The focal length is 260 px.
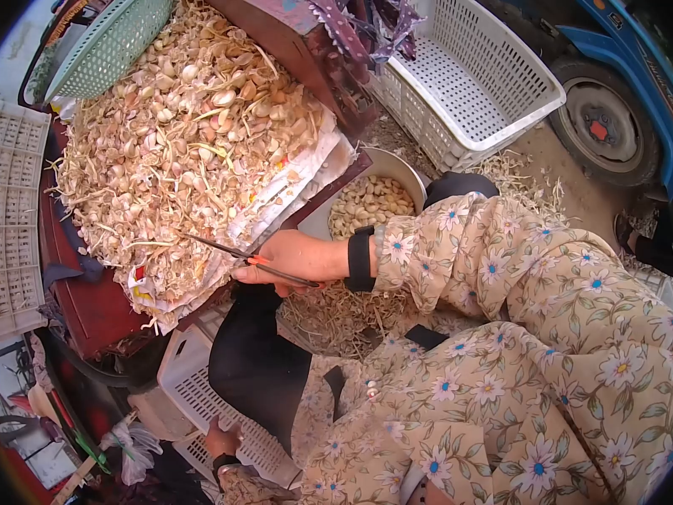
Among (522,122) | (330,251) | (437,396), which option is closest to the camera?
(437,396)

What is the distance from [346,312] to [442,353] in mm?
513

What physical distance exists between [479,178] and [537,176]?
0.63 meters

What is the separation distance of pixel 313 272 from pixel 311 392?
0.777ft

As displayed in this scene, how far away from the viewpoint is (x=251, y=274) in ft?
0.91

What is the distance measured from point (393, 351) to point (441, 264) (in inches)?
6.17

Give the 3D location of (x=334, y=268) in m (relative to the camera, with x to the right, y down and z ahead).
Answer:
(-0.002, 0.016, 0.263)

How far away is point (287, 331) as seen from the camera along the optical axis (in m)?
0.77

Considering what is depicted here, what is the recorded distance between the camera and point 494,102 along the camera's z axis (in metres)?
0.64

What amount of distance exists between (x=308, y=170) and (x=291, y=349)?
1.096ft

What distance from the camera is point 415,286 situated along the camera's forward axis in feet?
0.79

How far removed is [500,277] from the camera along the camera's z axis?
186 mm

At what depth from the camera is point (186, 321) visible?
0.45 m

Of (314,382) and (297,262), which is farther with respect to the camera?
(314,382)

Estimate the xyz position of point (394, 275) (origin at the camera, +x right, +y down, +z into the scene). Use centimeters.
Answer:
(5.6, 2.2, 24.6)

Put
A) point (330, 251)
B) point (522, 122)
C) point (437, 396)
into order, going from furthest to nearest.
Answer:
1. point (522, 122)
2. point (330, 251)
3. point (437, 396)

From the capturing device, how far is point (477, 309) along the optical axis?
9.62 inches

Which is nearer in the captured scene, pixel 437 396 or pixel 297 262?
pixel 437 396

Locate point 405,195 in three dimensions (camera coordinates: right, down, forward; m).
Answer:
(0.165, -0.138, 0.595)

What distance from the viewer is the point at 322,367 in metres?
0.40

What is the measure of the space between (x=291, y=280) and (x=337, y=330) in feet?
1.65

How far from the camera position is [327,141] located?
30.5 cm
